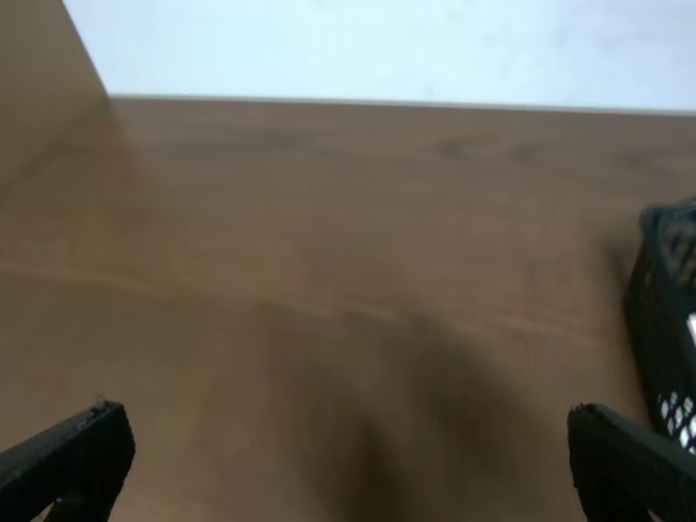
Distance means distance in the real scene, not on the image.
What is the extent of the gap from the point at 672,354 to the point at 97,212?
1.788 ft

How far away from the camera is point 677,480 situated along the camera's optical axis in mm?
65

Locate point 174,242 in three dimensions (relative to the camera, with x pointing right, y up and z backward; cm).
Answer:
(-17.7, 1.9, -47.9)

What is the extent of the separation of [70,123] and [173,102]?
0.145 meters

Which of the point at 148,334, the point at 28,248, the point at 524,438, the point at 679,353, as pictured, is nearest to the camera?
the point at 679,353

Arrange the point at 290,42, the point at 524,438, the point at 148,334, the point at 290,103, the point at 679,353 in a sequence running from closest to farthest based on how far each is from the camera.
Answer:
1. the point at 679,353
2. the point at 524,438
3. the point at 148,334
4. the point at 290,42
5. the point at 290,103

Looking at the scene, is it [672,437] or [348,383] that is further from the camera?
[348,383]

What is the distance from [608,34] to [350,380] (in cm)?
46.6

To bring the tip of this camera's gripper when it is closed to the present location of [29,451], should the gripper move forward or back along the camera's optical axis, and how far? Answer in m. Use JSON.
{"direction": "back", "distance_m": 0.025}

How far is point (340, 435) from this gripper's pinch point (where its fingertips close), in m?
0.251

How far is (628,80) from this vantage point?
0.542 metres

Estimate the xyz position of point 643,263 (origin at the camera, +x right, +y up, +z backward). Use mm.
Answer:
(214, -2, -341)

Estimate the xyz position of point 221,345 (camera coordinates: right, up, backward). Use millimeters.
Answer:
(-105, -70, -388)

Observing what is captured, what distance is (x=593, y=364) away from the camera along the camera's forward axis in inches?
13.78

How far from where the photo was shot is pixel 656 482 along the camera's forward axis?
0.228 ft

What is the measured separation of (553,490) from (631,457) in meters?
0.260

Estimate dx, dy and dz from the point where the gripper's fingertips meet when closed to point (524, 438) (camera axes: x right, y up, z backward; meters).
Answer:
(0.121, -0.086, -0.223)

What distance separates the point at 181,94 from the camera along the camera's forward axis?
691mm

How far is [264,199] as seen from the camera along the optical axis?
51.3cm

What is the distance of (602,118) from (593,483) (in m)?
0.583

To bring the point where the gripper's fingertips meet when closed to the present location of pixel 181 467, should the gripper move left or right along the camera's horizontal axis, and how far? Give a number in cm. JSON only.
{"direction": "left", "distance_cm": 11.3}

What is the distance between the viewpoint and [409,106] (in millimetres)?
620

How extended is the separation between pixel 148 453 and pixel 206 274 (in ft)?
0.551

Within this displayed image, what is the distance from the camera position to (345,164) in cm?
54.4

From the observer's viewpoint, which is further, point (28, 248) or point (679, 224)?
point (28, 248)

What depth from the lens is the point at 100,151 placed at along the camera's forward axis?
61.0cm

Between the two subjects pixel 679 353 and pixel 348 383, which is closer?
pixel 679 353
